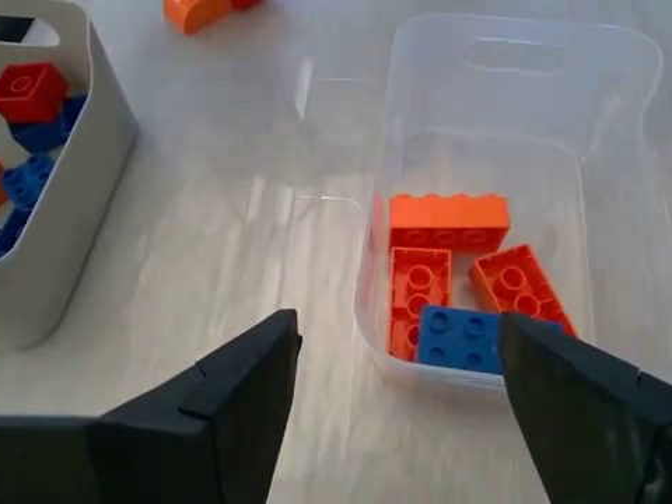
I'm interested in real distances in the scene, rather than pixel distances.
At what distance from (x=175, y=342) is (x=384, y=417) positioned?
123 millimetres

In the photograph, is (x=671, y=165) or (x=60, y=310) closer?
(x=60, y=310)

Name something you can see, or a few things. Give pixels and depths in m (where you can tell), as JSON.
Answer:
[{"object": "clear tray", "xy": [620, 154]}, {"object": "white bin", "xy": [88, 167], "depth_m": 0.269}, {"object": "tabletop", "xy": [242, 252], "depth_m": 0.280}]

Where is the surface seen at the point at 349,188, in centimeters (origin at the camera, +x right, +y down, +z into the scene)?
(0.9, -4.2, 29.7)

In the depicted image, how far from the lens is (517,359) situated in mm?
93

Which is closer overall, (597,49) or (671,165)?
(597,49)

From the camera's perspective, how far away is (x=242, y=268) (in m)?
0.275

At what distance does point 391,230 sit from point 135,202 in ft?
0.570

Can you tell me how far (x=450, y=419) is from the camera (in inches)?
9.11

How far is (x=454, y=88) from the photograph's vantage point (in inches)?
11.17

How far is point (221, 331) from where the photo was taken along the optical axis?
0.847 feet

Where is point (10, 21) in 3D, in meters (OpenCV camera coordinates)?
(-0.221, -0.157, 0.310)

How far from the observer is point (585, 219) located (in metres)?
0.279

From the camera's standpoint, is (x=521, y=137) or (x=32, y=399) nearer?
(x=32, y=399)

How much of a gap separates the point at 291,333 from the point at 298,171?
0.222 meters

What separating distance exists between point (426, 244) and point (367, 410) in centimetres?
9.3

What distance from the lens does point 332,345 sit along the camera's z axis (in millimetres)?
251

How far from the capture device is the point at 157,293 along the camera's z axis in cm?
27.0
